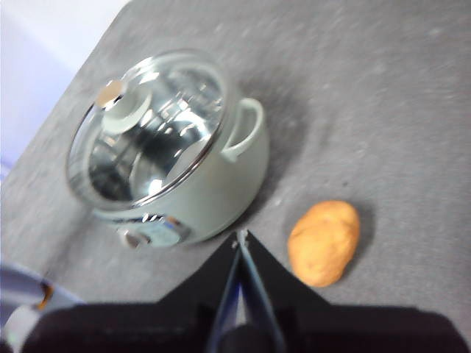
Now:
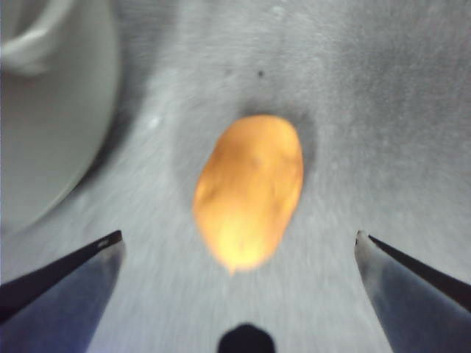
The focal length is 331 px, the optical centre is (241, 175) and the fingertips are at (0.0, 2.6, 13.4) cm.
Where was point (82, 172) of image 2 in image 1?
[231, 221]
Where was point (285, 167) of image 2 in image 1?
[342, 226]
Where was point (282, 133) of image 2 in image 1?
[344, 209]
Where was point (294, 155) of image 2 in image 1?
[350, 222]
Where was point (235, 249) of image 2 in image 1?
[307, 267]
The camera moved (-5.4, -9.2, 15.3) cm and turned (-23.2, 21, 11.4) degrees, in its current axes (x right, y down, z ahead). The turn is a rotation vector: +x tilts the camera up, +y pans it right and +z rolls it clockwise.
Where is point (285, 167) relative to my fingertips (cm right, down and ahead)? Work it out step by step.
Same point in image 1: (342, 226)
Lens distortion: small
Without the rotation = (342, 226) rotated by (23.2, -21, -11.4) degrees = (212, 81)
Parallax in y = 81 − 167 = -86 px
Pixels from centre = 81 − 175 = -94 px
Depth = (focal length × move down − pixels from centre × move ahead) / parallax = (331 × (-9.2) − (-94) × 15.3) / (-86) = (-3045.2 − (-1438.2)) / (-86) = -1607 / (-86) = 18.7 cm
Right of the camera = (x − centre x) × depth / focal length = (285 − 241) × 18.7 / 331 = 2.5 cm
Down from the camera = (y − centre y) × depth / focal length = (167 − 175) × 18.7 / 331 = -0.5 cm
Offset = (right, down, depth) − fingertips = (2.5, -0.5, 18.7) − (0.0, 2.6, 13.4) = (2.5, -3.1, 5.3) cm
Between the fingers? no
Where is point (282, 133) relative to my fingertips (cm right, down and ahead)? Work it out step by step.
Same point in image 1: (344, 209)
Lens distortion: small
Without the rotation = (344, 209) rotated by (23.2, -21, -11.4) degrees = (211, 63)
Parallax in x = 211 − 282 = -71 px
Pixels from centre = 211 − 241 = -30 px
Depth = (focal length × move right − pixels from centre × move ahead) / parallax = (331 × (-5.4) − (-30) × 15.3) / (-71) = (-1787.4 − (-459)) / (-71) = -1328.4 / (-71) = 18.7 cm
Right of the camera = (x − centre x) × depth / focal length = (282 − 241) × 18.7 / 331 = 2.3 cm
Down from the camera = (y − centre y) × depth / focal length = (133 − 175) × 18.7 / 331 = -2.4 cm
Offset = (right, down, depth) − fingertips = (2.3, -2.4, 18.7) − (0.0, 2.6, 13.4) = (2.3, -5.0, 5.3) cm
Between the fingers? no
